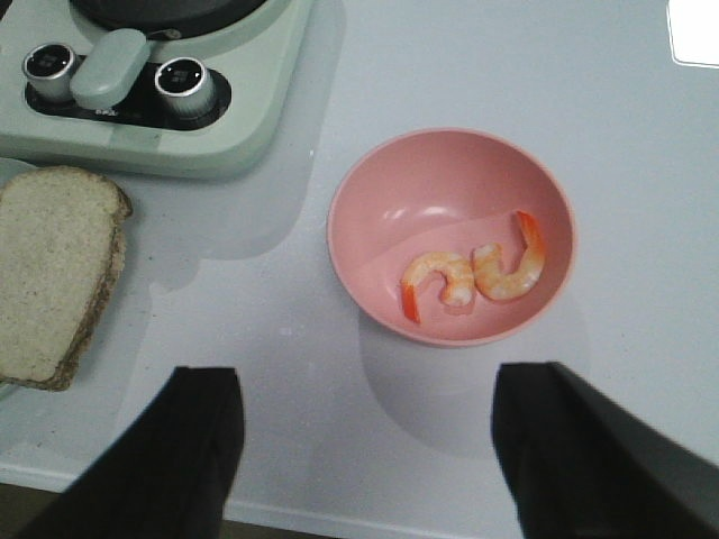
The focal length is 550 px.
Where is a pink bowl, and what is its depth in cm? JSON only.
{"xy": [435, 190], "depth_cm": 36.1}
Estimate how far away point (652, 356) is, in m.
0.33
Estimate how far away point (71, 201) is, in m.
0.35
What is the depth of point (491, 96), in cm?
41.7
